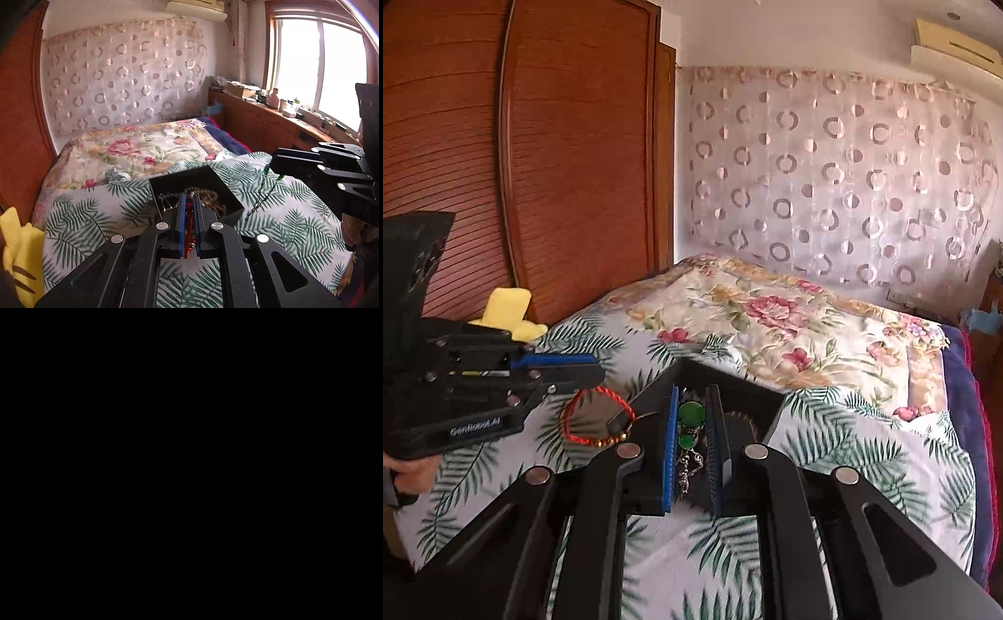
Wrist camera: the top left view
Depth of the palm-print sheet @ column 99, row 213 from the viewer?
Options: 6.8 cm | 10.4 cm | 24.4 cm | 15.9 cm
24.4 cm
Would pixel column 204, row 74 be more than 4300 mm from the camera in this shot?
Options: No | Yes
No
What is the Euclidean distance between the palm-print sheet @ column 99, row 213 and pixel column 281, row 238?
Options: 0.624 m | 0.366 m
0.366 m
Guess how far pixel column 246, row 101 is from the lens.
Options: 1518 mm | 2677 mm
1518 mm
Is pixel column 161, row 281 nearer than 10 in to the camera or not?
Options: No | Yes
Yes
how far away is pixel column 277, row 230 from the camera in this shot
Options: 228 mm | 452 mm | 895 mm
228 mm
